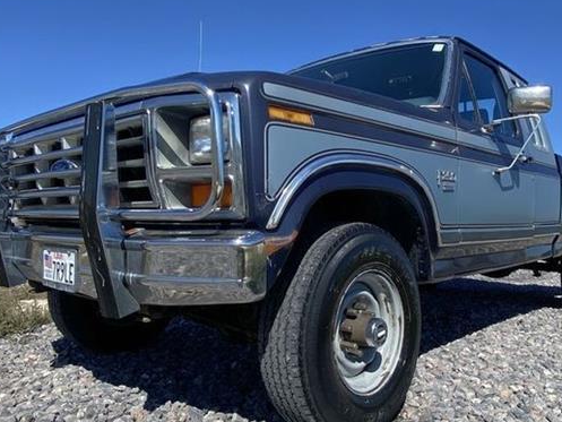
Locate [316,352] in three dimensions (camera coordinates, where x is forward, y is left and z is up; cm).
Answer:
(218, -14, -58)

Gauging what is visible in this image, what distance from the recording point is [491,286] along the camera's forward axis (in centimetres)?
760

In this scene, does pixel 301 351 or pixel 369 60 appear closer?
pixel 301 351

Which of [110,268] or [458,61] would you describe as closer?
[110,268]

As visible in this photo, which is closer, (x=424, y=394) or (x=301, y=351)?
(x=301, y=351)

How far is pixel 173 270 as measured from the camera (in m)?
2.04

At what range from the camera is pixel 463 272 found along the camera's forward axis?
348 centimetres

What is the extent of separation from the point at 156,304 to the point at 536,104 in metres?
2.85

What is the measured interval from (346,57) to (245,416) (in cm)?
271

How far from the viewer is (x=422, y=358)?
3595mm

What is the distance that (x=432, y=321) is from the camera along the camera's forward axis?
15.7ft

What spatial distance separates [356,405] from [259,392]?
81 centimetres

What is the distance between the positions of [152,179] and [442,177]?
5.71 ft

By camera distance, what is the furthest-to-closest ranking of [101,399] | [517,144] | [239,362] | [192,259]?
[517,144], [239,362], [101,399], [192,259]

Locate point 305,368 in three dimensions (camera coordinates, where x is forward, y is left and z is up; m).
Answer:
(2.13, -0.10, -0.62)

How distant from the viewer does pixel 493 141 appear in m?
3.85

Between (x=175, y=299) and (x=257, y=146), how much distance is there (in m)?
0.66

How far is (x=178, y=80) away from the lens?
2214 mm

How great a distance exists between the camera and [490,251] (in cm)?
380

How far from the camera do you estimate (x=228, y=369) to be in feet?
11.0

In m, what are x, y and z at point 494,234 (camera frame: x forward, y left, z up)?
(3.79, -1.51, -0.17)

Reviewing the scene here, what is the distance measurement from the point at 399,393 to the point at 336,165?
116 cm

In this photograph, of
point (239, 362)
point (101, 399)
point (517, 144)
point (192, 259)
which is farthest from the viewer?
point (517, 144)
